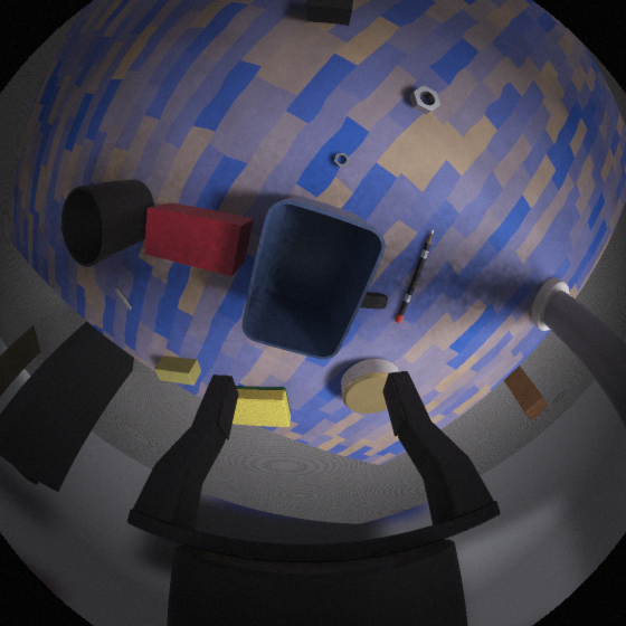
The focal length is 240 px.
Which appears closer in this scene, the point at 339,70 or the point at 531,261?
the point at 339,70

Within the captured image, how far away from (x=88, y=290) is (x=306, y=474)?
262.3 cm

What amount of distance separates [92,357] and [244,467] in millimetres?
2065

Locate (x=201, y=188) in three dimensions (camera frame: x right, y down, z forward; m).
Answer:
(-0.115, -0.129, 0.204)

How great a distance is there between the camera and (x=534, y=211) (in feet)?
0.63

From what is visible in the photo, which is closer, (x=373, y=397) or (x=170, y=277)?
(x=170, y=277)

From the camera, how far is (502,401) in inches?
62.40

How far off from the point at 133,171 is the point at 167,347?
0.25m

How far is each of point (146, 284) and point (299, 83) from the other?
29.5 cm

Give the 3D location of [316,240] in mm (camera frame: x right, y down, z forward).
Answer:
(4, -72, 231)

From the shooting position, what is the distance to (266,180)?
0.20m

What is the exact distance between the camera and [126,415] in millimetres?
1840

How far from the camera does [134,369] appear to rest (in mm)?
1445

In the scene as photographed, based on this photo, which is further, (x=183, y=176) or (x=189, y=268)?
(x=189, y=268)

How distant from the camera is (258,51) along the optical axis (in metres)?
0.13

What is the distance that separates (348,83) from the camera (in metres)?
0.15

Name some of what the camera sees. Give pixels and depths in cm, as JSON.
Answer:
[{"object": "block", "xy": [198, 237], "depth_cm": 18.9}, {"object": "nut", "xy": [343, 155], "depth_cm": 18.5}, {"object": "mug", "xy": [116, 215], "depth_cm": 15.4}, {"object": "can", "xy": [366, 386], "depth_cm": 28.7}, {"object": "plug", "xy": [375, 301], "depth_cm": 25.5}, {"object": "bin", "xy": [310, 276], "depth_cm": 25.0}]

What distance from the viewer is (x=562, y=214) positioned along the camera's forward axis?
184 mm
